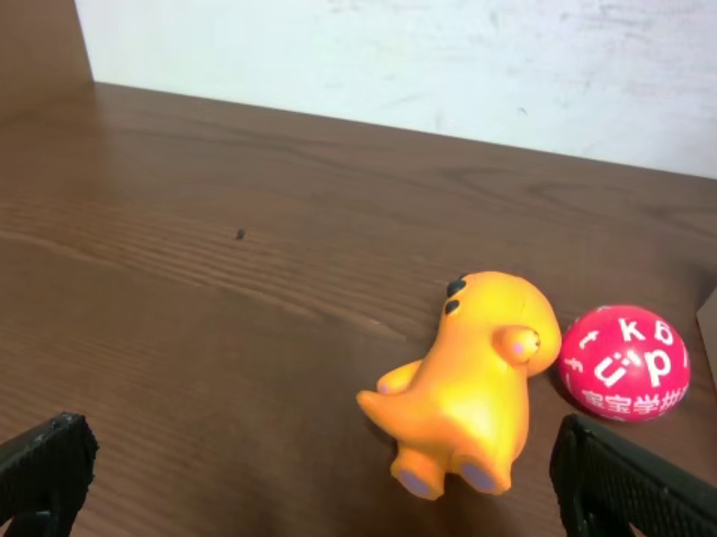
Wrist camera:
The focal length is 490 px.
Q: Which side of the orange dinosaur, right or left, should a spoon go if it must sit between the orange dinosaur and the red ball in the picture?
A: Right.
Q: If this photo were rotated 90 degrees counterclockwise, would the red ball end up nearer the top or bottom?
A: Top.
